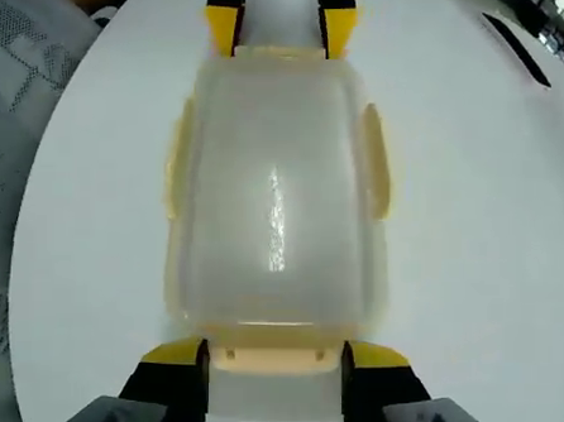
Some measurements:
[request] The spot at pixel (139, 263) and the side latches seen at (374, 161): which one is nearer to the camera?
[reply] the spot at pixel (139, 263)
[request] please estimate depth for the spot at pixel (366, 178)
Answer in centimeters.
[reply] about 14.7 cm
[request] Going by depth from the camera, is the spot at pixel (288, 302) the nearer one relative to the spot at pixel (223, 150)? Reply YES or NO.
[reply] YES
